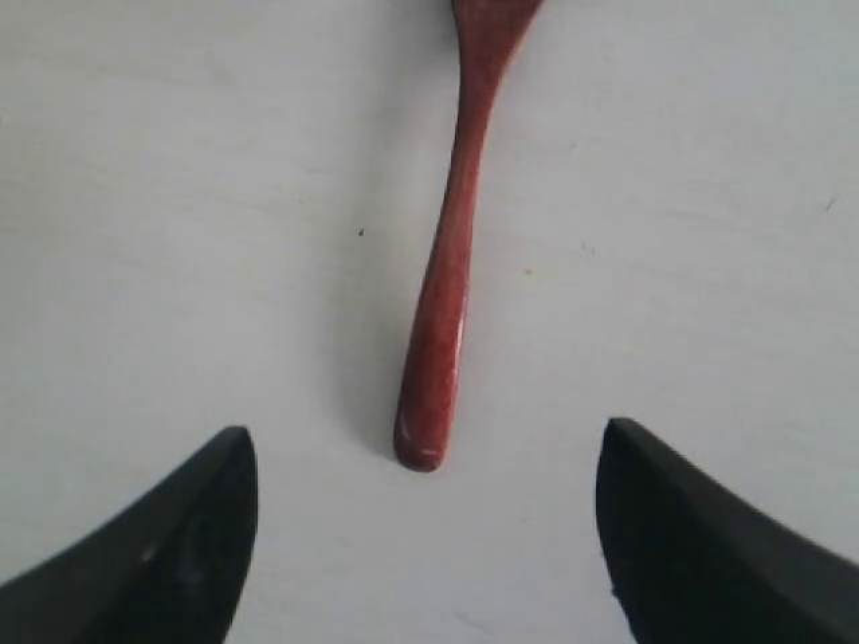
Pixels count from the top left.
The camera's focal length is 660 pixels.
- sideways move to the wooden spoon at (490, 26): Right 1.9 cm.
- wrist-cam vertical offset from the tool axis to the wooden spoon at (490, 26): Up 7.7 cm.
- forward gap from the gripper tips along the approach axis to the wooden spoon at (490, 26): 9.1 cm.
